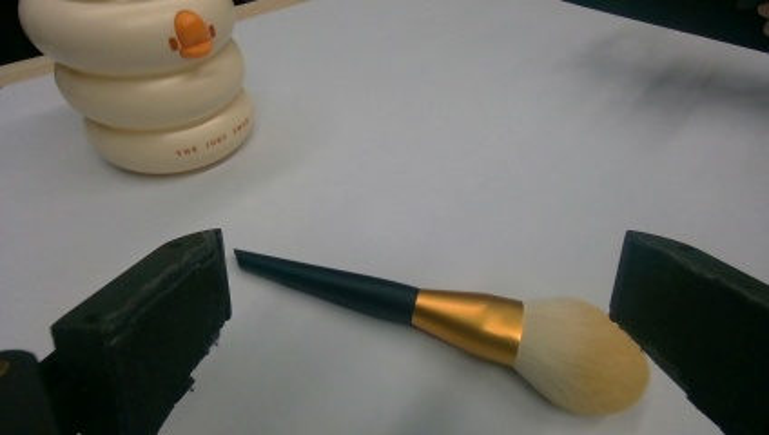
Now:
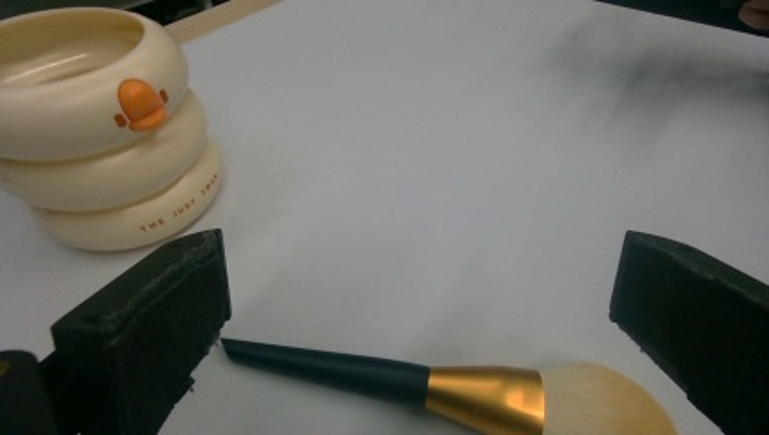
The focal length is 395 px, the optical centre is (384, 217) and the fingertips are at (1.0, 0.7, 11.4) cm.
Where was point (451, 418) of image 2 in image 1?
[434, 334]
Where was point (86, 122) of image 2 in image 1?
[142, 41]
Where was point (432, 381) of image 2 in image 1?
[420, 300]
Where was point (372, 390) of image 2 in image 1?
[365, 303]
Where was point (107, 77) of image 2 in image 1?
[167, 6]
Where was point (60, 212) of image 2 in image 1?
[107, 127]
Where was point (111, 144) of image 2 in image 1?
[160, 67]
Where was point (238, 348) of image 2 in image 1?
[249, 258]
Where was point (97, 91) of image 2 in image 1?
[157, 16]
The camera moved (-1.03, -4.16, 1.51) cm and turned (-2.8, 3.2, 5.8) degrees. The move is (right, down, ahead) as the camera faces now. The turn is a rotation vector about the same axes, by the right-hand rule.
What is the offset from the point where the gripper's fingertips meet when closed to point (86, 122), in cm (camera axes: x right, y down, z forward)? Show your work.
Same point in image 1: (142, 41)
Lens distortion: small
Corrected for the turn = (142, 41) rotated by (2.8, -3.2, -5.8) degrees = (86, 38)
Disparity in y = 38 - 122 = -84 px
Pixels from centre = 38 - 217 = -179 px
Depth = (focal length * move down - pixels from centre * move ahead) / disparity = (395 * (-4.16) - (-179) * 1.51) / (-84) = (-1643.2 - (-270.29)) / (-84) = -1372.91 / (-84) = 16.3 cm
Right of the camera: about -12.5 cm
Down from the camera: about -4.0 cm
From the fingertips = (right, down, depth) - fingertips = (-12.5, -4.0, 16.3) - (1.0, 0.7, 11.4) = (-13.5, -4.7, 4.9) cm
Is that point where the fingertips would close? no
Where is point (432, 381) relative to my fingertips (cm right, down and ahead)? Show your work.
Same point in image 1: (420, 300)
Lens distortion: small
Corrected for the turn = (420, 300) rotated by (2.8, -3.2, -5.8) degrees = (405, 277)
Disparity in y = 277 - 381 = -104 px
Pixels from centre = 277 - 217 = 60 px
Depth = (focal length * move down - pixels from centre * move ahead) / disparity = (395 * (-4.16) - 60 * 1.51) / (-104) = (-1643.2 - 90.6) / (-104) = -1733.8 / (-104) = 16.7 cm
Right of the camera = (x - centre x) * depth / focal length = (432 - 384) * 16.7 / 395 = 2.0 cm
Down from the camera = (y - centre y) * depth / focal length = (381 - 217) * 16.7 / 395 = 6.9 cm
From the fingertips = (right, down, depth) - fingertips = (2.0, 6.9, 16.7) - (1.0, 0.7, 11.4) = (1.0, 6.2, 5.3) cm
Is that point where the fingertips would close? no
